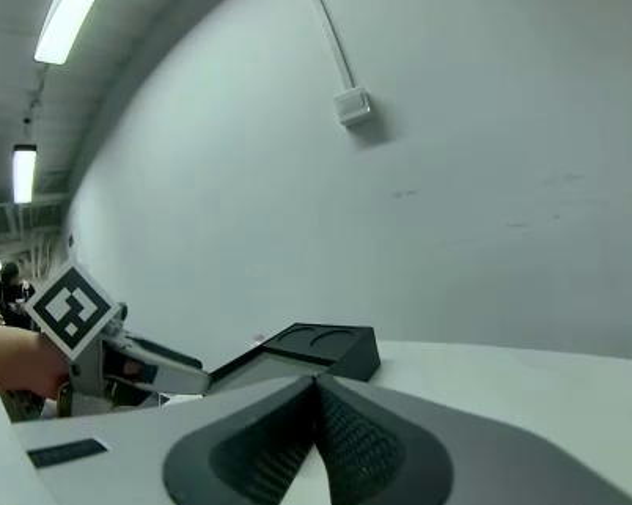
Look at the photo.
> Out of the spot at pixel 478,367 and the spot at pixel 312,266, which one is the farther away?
spot at pixel 312,266
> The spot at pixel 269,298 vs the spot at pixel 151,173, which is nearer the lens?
spot at pixel 269,298
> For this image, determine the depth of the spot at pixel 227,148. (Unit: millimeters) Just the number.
846
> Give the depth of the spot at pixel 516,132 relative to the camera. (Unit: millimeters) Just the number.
441
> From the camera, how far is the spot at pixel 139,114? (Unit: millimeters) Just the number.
1173
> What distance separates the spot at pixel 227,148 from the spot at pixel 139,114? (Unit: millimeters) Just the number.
945
